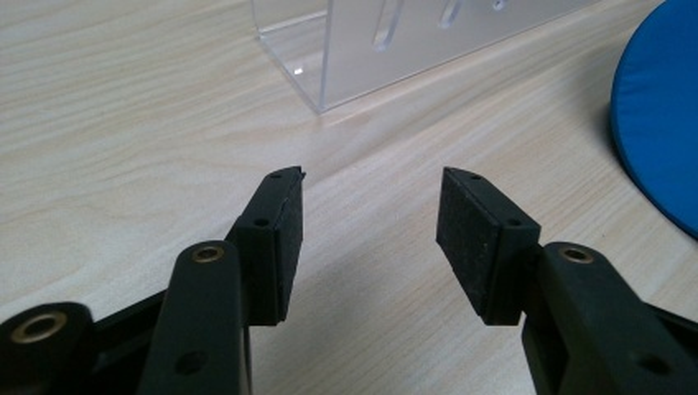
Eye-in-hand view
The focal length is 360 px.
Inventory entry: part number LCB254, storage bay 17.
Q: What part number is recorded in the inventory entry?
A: LCB254
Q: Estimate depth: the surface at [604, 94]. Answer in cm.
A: Looking through the camera, the surface at [604, 94] is about 20.8 cm away.
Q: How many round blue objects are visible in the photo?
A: There is one round blue object visible.
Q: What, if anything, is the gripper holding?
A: Nothing; the gripper is empty.
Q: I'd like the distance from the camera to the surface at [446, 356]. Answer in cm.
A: Looking through the camera, the surface at [446, 356] is about 12.3 cm away.
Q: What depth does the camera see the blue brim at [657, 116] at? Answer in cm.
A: From the viewpoint of this photo, the blue brim at [657, 116] is 17.8 cm away.
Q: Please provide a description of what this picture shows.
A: The picture shows an open black gripper above a light wood-grain surface, with a clear plastic object with slots at the top and part of a rounded blue object on the right.
